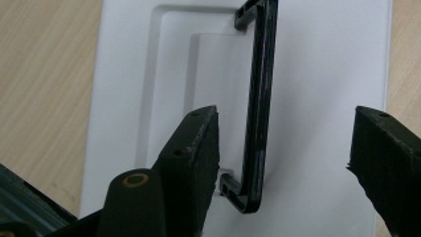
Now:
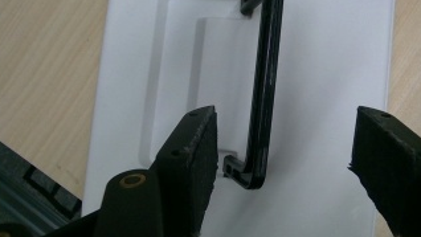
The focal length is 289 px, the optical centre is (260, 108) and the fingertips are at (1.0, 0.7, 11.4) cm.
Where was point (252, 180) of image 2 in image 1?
[248, 202]
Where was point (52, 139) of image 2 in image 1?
[47, 157]
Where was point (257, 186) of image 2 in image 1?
[254, 208]
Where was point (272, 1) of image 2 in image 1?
[265, 19]
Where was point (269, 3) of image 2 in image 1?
[262, 21]
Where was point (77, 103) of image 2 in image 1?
[72, 120]
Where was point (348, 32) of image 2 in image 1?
[344, 45]
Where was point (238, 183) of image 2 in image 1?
[234, 205]
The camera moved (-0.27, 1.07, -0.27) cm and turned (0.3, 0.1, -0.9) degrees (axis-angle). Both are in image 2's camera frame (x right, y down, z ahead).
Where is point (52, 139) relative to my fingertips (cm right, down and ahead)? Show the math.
Same point in image 1: (47, 157)
Lens distortion: small
With the camera's turn undone = (47, 157) rotated by (-0.3, -0.1, 0.9) degrees = (45, 155)
Parallax in y = 155 - 139 = 16 px
Pixels from centre = 155 - 108 = 47 px
Depth = (focal length * move down - pixels from centre * move ahead) / parallax = (289 * 1.07 - 47 * (-0.27)) / 16 = (309.23 - (-12.69)) / 16 = 321.92 / 16 = 20.1 cm
Right of the camera ~ -14.7 cm
Down from the camera ~ 2.2 cm
From the fingertips = (right, down, depth) - fingertips = (-14.7, 2.2, 20.1) - (1.0, 0.7, 11.4) = (-15.7, 1.5, 8.7) cm
If I closed now, would that point be between the fingertips? no
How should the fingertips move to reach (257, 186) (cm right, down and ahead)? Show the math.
Same point in image 1: (254, 208)
Lens distortion: small
With the camera's turn undone = (254, 208) rotated by (-0.3, -0.1, 0.9) degrees = (252, 210)
Parallax in y = 210 - 186 = 24 px
Pixels from centre = 210 - 108 = 102 px
Depth = (focal length * move down - pixels from centre * move ahead) / parallax = (289 * 1.07 - 102 * (-0.27)) / 24 = (309.23 - (-27.54)) / 24 = 336.77 / 24 = 14.0 cm
Right of the camera = (x - centre x) * depth / focal length = (257 - 260) * 14.0 / 289 = -0.1 cm
Down from the camera = (y - centre y) * depth / focal length = (186 - 108) * 14.0 / 289 = 3.8 cm
From the fingertips = (right, down, depth) - fingertips = (-0.1, 3.8, 14.0) - (1.0, 0.7, 11.4) = (-1.1, 3.1, 2.6) cm
If I closed now, would that point be between the fingertips? no
